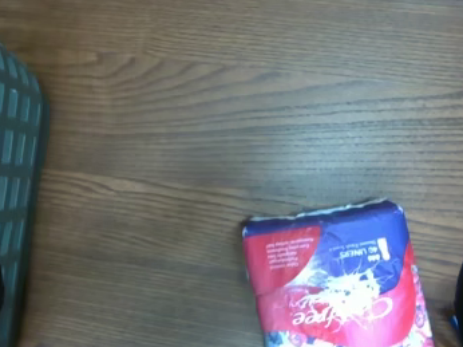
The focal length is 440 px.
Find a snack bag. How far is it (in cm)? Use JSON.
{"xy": [332, 269], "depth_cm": 34.3}
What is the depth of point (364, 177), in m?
0.408
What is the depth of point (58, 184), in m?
0.432
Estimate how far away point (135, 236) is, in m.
0.417
